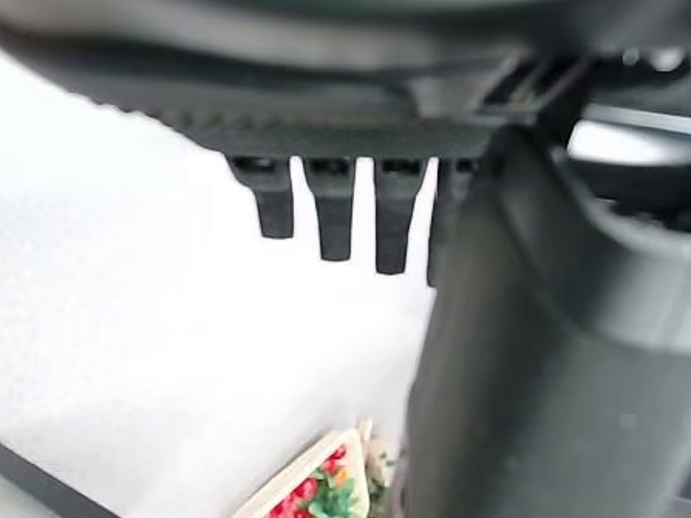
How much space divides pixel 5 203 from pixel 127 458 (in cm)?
43.3

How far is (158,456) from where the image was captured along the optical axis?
0.813m

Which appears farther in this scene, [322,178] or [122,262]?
[122,262]

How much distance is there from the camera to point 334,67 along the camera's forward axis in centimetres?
5.7

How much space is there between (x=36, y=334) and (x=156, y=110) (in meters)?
0.716

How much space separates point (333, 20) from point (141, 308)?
807 millimetres

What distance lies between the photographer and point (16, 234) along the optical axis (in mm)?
629

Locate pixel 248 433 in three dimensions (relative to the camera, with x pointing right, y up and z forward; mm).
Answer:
(-210, -380, 992)

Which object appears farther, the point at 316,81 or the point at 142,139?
the point at 142,139

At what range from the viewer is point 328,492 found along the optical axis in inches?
45.08

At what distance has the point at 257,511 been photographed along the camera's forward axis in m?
0.978

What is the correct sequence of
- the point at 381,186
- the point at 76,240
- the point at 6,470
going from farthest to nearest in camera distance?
the point at 76,240 > the point at 6,470 > the point at 381,186

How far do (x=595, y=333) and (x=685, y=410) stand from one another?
1.5 centimetres

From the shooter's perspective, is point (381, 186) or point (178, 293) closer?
point (381, 186)

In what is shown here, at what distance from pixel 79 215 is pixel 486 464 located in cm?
75.5

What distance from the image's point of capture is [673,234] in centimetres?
5.0

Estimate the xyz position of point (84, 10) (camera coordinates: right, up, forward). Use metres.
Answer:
(-0.026, 0.025, 0.051)

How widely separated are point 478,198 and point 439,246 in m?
0.052

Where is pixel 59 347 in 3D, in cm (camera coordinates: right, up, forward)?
(-41.0, -12.7, 67.6)

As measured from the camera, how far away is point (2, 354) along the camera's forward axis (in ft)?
2.021

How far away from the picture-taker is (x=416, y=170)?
9.9 cm

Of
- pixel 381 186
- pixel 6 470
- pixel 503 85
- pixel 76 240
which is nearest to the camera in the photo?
pixel 503 85

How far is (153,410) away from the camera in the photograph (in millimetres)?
801
